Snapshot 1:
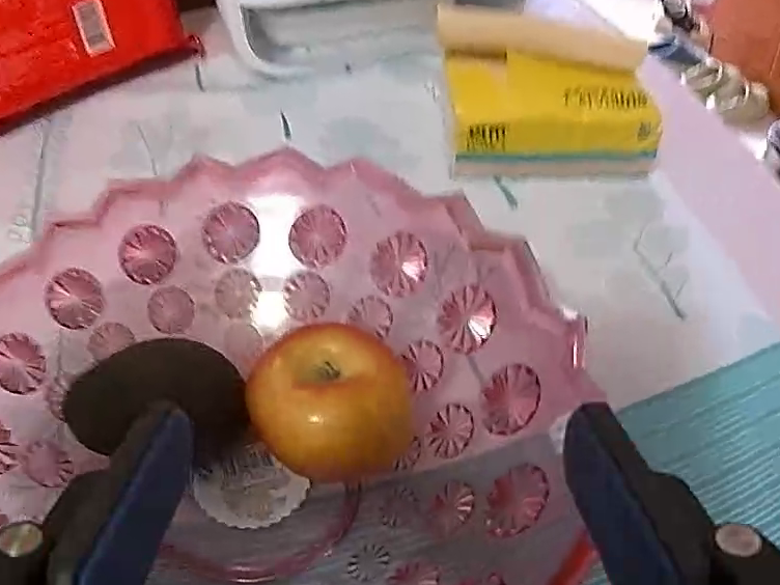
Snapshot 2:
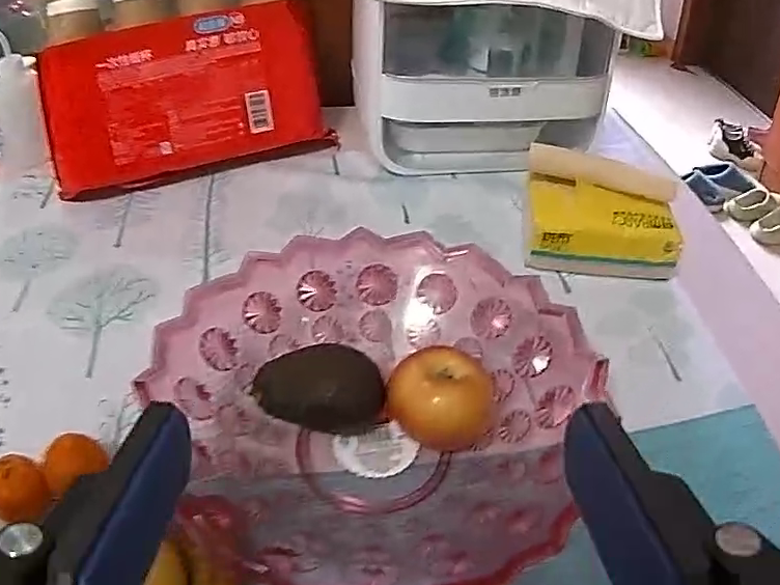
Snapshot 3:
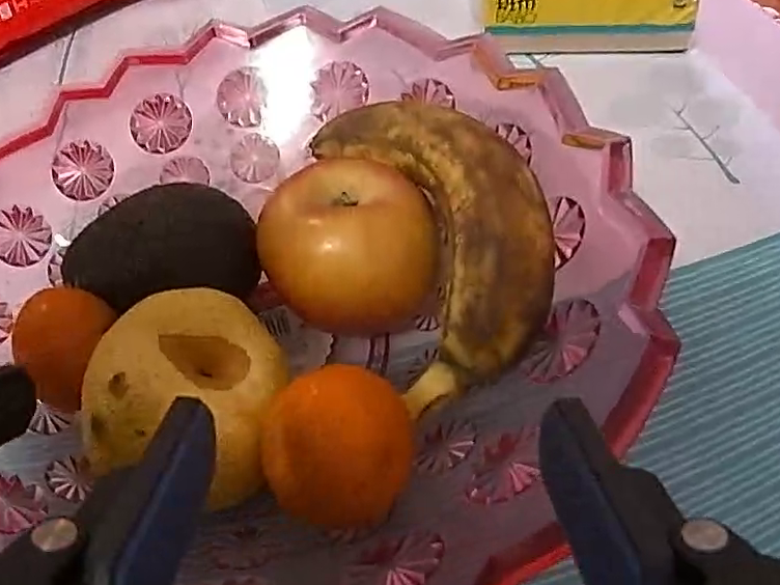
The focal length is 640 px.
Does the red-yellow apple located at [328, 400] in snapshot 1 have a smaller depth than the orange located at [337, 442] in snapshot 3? No.
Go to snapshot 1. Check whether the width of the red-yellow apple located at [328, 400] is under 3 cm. No.
